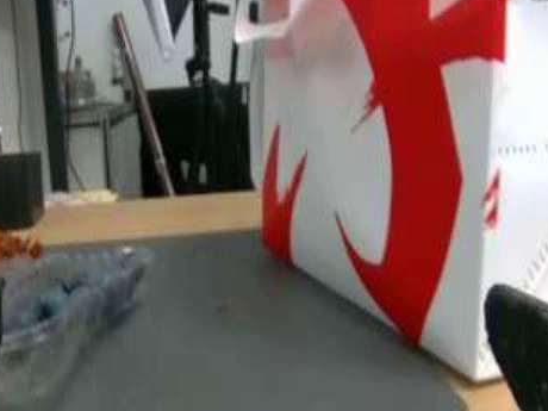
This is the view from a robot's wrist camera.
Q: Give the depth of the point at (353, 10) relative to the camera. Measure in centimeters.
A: 38.3cm.
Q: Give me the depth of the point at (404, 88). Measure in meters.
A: 0.356m.
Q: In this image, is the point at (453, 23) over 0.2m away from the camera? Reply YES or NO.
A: YES.
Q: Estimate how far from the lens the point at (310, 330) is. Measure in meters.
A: 0.404m.
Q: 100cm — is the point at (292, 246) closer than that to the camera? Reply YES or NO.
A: YES.
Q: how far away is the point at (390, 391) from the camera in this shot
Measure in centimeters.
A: 32.5cm.
